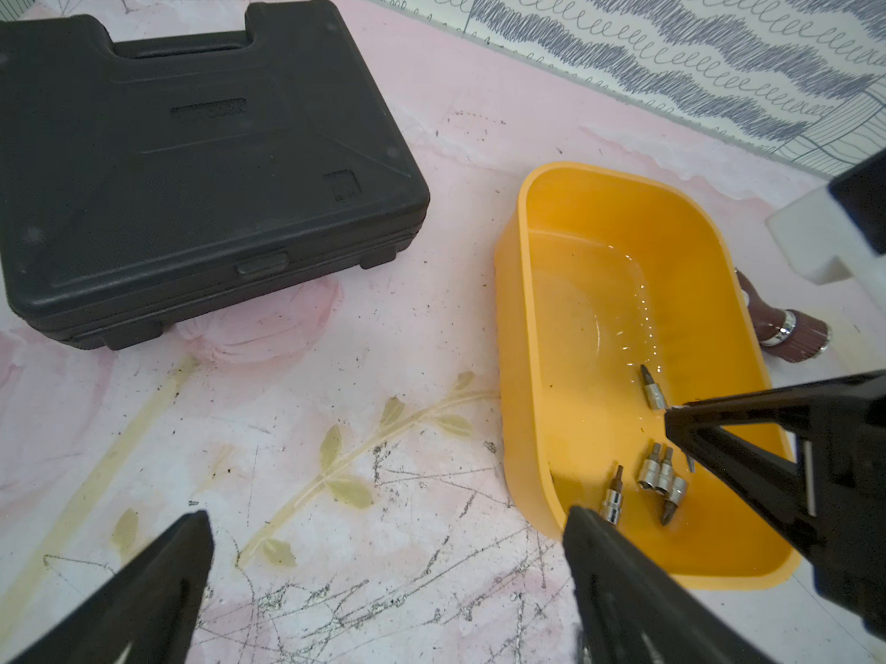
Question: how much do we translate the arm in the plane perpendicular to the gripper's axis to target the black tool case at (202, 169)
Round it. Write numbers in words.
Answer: Four inches left, then two inches up

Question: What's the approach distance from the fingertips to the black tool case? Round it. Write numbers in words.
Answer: Six inches

